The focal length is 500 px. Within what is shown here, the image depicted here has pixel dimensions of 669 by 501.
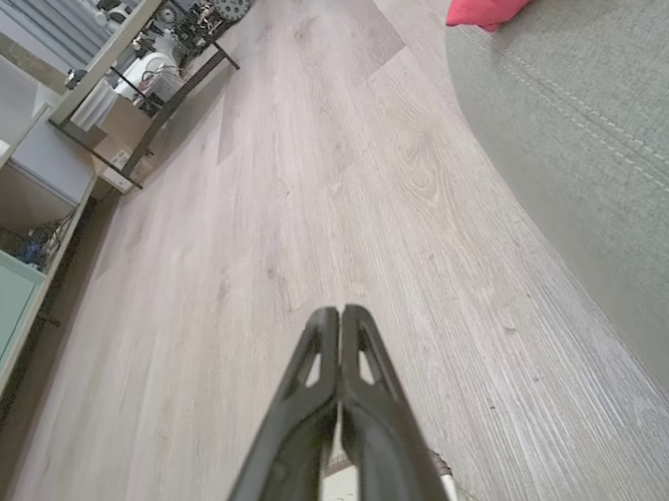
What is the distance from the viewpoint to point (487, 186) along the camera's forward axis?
78.9 centimetres

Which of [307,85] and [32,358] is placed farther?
[32,358]

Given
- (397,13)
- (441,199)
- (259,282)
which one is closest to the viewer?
(441,199)

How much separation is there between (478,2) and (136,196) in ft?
7.341

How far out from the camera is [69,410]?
4.853ft

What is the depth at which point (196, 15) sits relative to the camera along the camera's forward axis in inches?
126.01

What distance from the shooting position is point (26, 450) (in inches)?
61.19

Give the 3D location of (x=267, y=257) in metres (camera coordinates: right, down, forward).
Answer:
(-0.154, 0.016, 1.156)

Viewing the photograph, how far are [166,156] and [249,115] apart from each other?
0.712 m

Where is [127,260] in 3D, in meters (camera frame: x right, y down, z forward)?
(-0.776, 0.037, 1.891)

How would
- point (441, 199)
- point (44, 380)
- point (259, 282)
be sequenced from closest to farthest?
point (441, 199)
point (259, 282)
point (44, 380)

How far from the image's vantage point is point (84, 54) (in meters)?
3.476

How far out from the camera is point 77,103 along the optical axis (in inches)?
85.36

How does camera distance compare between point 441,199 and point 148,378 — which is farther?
point 148,378

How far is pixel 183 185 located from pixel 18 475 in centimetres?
107.2

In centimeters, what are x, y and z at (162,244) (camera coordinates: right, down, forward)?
(-57.9, -1.7, 169.9)

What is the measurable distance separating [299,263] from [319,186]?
0.713 feet

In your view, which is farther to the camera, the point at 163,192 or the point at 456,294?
the point at 163,192

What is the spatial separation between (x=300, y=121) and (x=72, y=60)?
104.37 inches

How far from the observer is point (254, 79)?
207.4 centimetres

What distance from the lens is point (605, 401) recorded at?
0.506m

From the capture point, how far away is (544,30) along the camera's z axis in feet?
0.993

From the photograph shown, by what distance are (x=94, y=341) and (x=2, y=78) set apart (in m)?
2.037
